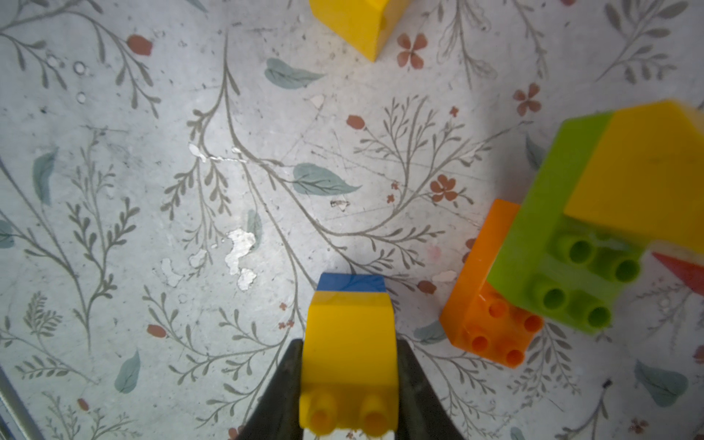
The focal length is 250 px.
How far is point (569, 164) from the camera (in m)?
0.081
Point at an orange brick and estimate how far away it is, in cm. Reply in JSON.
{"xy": [492, 329], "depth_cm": 10.6}
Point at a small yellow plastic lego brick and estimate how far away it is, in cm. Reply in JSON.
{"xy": [350, 364], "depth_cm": 8.3}
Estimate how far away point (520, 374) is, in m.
0.132
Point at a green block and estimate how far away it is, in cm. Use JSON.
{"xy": [563, 268], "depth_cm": 8.1}
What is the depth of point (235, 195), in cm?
12.0
